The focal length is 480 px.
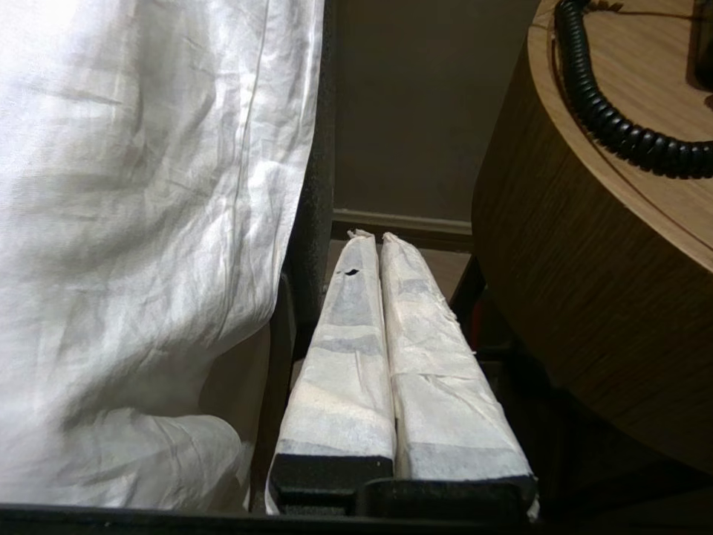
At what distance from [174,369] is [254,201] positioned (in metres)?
0.103

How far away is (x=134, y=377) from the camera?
18.6 cm

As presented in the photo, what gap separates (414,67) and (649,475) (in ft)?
1.805

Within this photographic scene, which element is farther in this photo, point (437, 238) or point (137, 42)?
point (437, 238)

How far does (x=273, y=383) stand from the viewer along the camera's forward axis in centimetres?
51.5

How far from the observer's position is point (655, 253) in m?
0.244

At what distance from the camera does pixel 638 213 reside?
0.798 ft

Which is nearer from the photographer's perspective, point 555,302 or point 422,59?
point 555,302

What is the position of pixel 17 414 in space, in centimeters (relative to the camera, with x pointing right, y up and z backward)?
(-10.8, -4.7, -14.9)

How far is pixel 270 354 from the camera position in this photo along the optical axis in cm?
51.4

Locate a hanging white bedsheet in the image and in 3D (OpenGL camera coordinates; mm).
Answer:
[79,223], at (-104, 17, -176)

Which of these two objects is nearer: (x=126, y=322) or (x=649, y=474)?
(x=126, y=322)

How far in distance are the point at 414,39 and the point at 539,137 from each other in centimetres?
39.7

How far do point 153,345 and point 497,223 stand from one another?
27.3cm

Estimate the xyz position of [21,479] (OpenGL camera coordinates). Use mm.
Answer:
(-109, -69, -151)

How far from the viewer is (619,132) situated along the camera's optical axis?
267mm

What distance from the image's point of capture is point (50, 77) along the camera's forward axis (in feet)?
0.582

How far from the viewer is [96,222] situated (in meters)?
0.183

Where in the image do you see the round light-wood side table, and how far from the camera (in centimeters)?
(636,297), 26.7 centimeters
